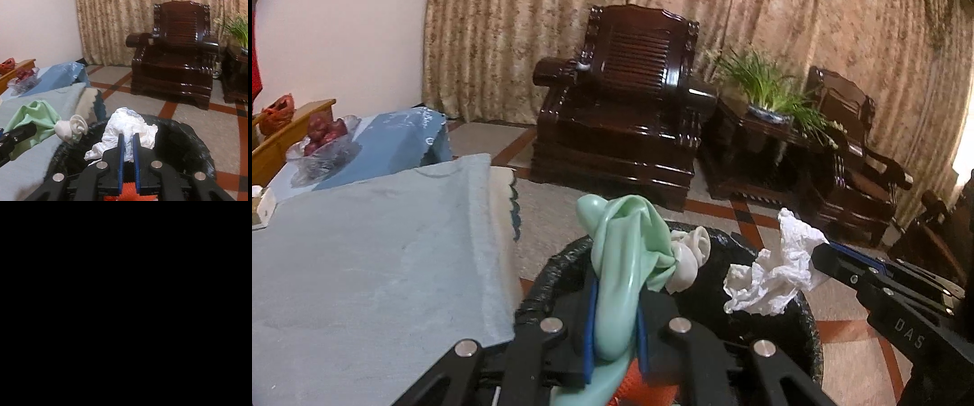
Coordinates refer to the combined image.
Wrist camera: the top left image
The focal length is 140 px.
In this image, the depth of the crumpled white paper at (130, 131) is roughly 12.6 cm.
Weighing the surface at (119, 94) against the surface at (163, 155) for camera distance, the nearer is the surface at (163, 155).
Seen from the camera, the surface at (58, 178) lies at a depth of 6.2 cm.
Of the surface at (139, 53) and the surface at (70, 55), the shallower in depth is the surface at (139, 53).
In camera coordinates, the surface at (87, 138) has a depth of 34.5 cm.
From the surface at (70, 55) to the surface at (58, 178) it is 270.9 cm.
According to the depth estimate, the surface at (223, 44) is 127.8 cm from the camera.
